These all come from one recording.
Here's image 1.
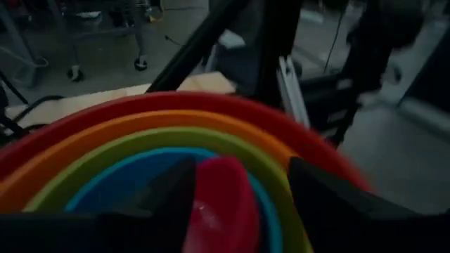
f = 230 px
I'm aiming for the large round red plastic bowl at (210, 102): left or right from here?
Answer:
left
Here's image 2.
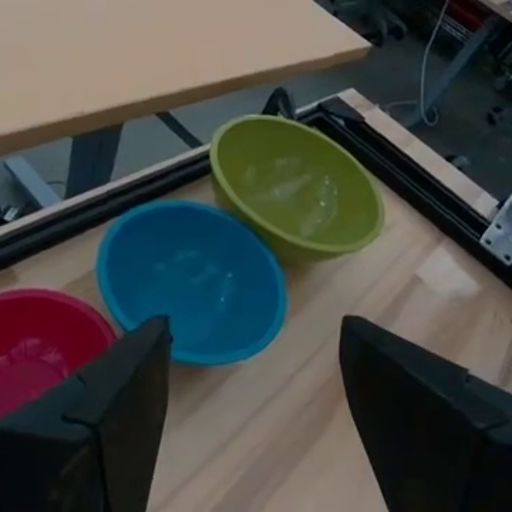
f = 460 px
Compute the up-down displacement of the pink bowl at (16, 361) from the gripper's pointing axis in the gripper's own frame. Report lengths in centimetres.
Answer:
down 12.6 centimetres
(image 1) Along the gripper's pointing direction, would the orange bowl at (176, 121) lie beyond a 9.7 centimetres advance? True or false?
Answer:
true
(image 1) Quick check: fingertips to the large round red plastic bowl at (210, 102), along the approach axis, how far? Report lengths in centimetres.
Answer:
14.7 centimetres
